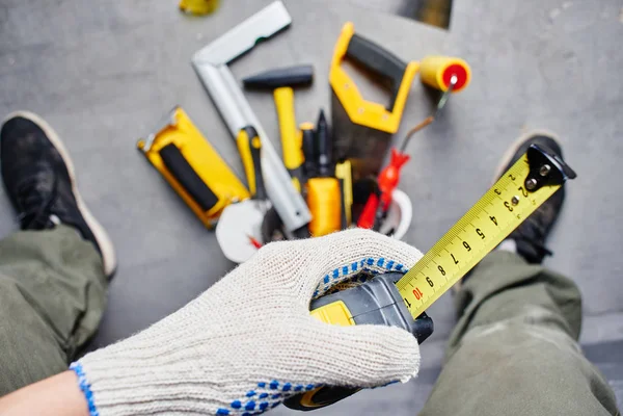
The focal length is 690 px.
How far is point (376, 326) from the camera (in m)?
0.39
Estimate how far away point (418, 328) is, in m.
0.40
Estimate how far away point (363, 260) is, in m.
0.41
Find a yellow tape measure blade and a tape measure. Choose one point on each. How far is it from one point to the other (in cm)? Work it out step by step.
Yellow tape measure blade: at (475, 235), depth ≈ 38.0 cm
Tape measure: at (440, 261), depth ≈ 38.7 cm
Difference across the image ≈ 2.3 cm
Depth difference = 38.7 − 38.0 = 0.7 cm
Straight-line distance = √(difference across the image² + depth difference²) = √(2.3² + 0.7²) = 2.4 cm
